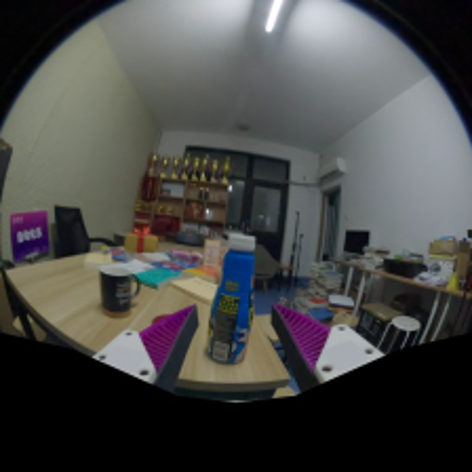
(1) If the arm on the image's left takes whichever of the two is further left, which does it take, the dark mug or the plastic bottle at column 232, row 315?
Solution: the dark mug
(2) Moving straight from the camera at a steady speed, which of the dark mug or the monitor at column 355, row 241 would be reached later?
Solution: the monitor
(3) If the photo were cut vertically halfway between the plastic bottle at column 232, row 315 and the dark mug, would the plastic bottle at column 232, row 315 be on the right or left piece?
Solution: right
(4) A gripper starting at the camera moves straight at a fixed speed. Which of the monitor or the dark mug takes less time to reach?
Solution: the dark mug
(5) Should a planner that only sees the left half of the picture be able to grasp the monitor?
Solution: no
